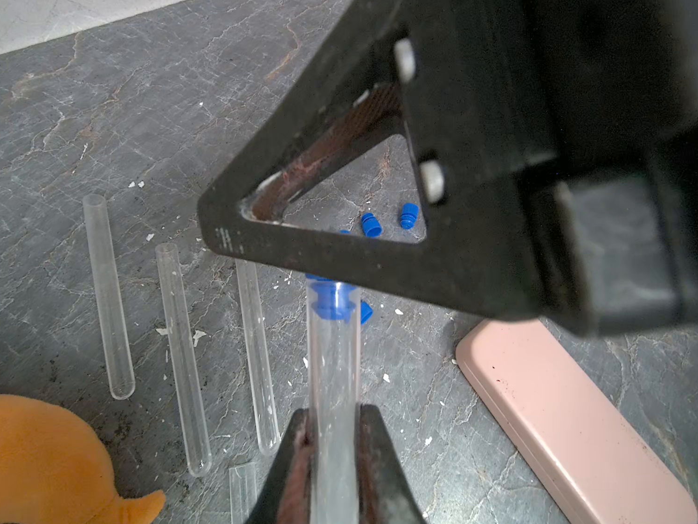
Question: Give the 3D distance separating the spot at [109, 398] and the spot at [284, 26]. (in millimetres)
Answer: Best guess: 426 mm.

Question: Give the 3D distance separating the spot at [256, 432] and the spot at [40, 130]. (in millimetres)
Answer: Best guess: 313 mm.

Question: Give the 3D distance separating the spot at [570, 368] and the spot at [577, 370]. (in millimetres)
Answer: Best guess: 5 mm.

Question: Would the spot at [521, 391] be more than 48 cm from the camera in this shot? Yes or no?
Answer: No.

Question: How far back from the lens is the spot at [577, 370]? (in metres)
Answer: Looks like 0.242 m.

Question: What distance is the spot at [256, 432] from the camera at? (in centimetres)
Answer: About 21.0 cm.

